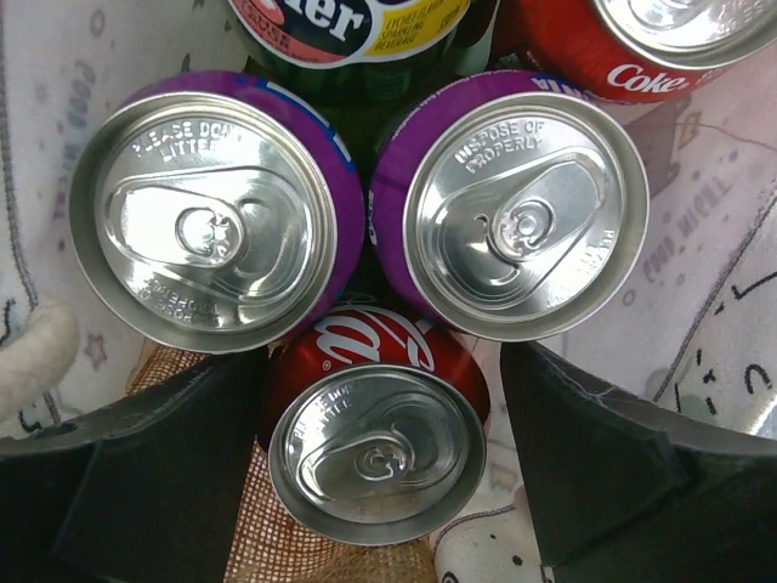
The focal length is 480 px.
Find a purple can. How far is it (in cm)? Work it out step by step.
Pixel: (216, 201)
Edges: (117, 112), (320, 316)
Size in pixels = sqrt((320 - 117)**2 + (316 - 112)**2) = 288 px
True size ~ 5.5 cm
Depth = focal length * true size / size in pixels = 480 * 5.5 / 288 = 9.2 cm
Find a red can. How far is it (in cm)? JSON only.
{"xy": [627, 51], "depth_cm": 9.3}
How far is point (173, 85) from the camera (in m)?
0.09
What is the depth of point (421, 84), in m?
0.12
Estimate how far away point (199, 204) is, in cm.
9.3
